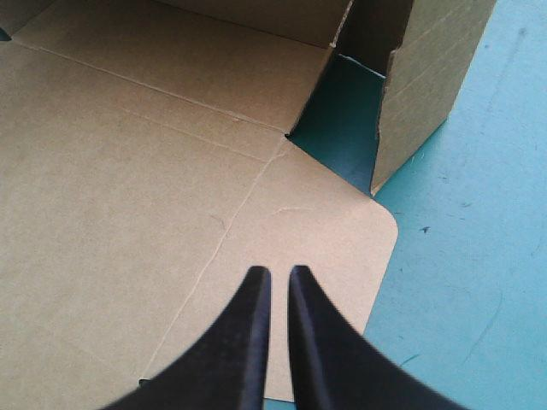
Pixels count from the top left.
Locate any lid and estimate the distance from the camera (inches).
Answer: column 129, row 170, 11.7 inches
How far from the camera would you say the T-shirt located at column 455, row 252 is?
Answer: I can't tell, because I don't see any T-shirt.
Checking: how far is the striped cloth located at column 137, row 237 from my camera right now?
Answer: No striped cloth in view, so I can't say.
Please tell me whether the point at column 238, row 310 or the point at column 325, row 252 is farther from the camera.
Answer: the point at column 325, row 252
